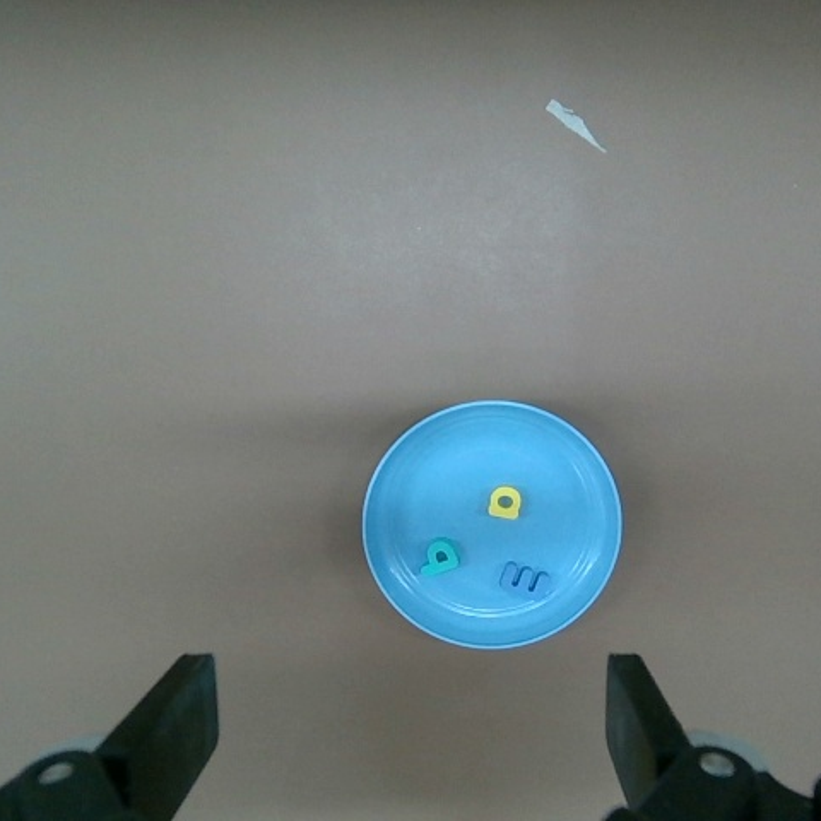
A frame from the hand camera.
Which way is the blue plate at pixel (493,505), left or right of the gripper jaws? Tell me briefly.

Right, as far as I can tell.

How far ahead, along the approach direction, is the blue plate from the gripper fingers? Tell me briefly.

Something like 34.9 cm.

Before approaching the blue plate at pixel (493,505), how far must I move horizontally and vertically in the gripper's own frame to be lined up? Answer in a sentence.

Move the gripper 3.9 cm to the right and 3.6 cm down.

